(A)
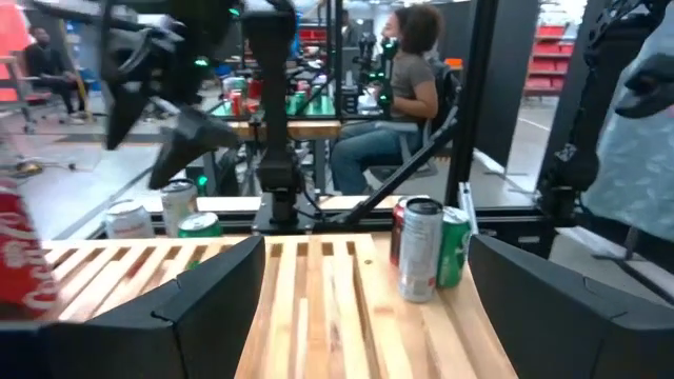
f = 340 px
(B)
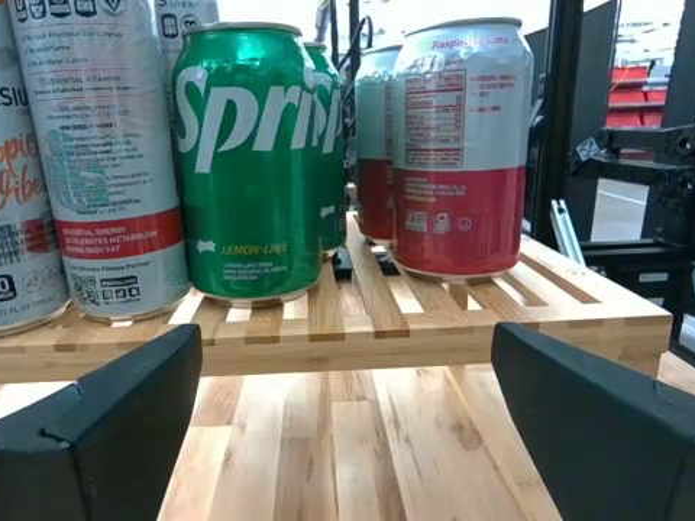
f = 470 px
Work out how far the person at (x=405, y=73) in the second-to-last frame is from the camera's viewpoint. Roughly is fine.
Roughly 6 ft.
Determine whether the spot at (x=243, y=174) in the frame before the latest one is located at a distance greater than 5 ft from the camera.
yes
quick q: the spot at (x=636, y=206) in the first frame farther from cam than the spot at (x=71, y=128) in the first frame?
no
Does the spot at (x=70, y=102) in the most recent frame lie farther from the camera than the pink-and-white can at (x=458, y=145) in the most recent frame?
no
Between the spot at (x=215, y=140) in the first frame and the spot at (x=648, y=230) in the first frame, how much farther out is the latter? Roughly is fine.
I'd say 6 ft.
